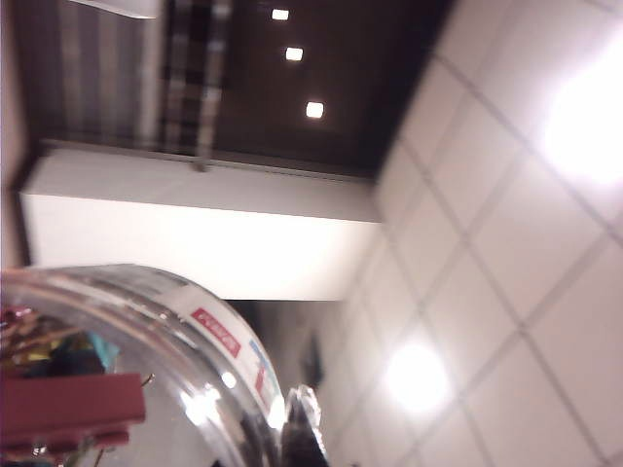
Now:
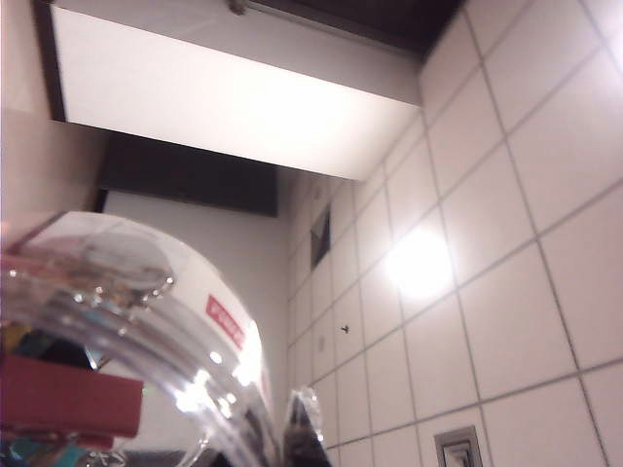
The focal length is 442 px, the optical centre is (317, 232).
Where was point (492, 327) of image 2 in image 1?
[506, 433]
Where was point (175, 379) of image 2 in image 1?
moved
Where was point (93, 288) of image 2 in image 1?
moved
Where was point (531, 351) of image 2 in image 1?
[551, 452]
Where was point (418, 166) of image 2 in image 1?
[392, 278]
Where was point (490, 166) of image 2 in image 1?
[459, 268]
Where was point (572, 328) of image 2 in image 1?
[584, 417]
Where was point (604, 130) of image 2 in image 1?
[551, 220]
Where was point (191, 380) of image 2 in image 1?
moved
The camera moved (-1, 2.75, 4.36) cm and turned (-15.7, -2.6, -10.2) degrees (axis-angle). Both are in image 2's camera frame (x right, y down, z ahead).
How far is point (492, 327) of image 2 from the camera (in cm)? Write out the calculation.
In image 1: (506, 433)
Lens distortion: small
With the camera's turn undone = (506, 433) rotated by (15.7, 2.6, 10.2) degrees = (486, 332)
Parallax in x = 486 - 492 = -6 px, too small to triangulate
Estimated depth: about 214.7 cm
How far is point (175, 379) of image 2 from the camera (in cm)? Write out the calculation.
In image 1: it moved, so can't triangulate
Estimated depth: about 8.1 cm
